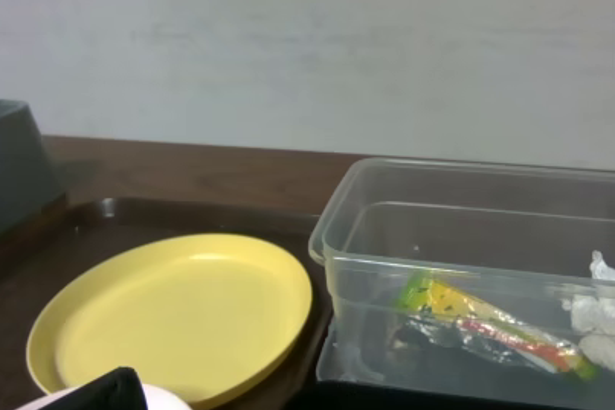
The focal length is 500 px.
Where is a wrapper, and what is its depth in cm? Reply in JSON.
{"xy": [452, 316], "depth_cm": 27.7}
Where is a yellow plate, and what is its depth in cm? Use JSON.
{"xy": [188, 310], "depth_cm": 36.5}
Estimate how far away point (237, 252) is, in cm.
41.3
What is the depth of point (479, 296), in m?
0.26
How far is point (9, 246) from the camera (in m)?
0.43
